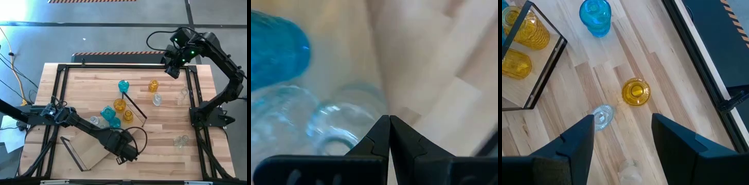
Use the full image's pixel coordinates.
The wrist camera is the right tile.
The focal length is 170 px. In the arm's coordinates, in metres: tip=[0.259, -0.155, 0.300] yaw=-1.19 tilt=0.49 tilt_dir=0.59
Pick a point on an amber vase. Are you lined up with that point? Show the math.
Amber vase: at (635, 92)
Where the gripper would land: (626, 114)
Offset right in the picture ≈ 0.019 m
Offset up in the picture ≈ 0.043 m
Picture right, in the arm's axes = (cos(yaw), sin(yaw)) = (cos(-1.19), sin(-1.19)) = (0.372, -0.928)
Picture up, in the arm's axes = (-sin(yaw), cos(yaw)) = (0.928, 0.372)
Move = offset right × picture right + offset up × picture up = 0.019 × (0.372, -0.928) + 0.043 × (0.928, 0.372) = (0.047, -0.002) m
Goal = tip + move = (0.259, -0.155) + (0.047, -0.002) = (0.306, -0.157) m
Length of the move = √(0.047² + (-0.002)²) = 0.047 m
Lined up (within 0.02 m)? 0.047 ≥ 0.02, so no
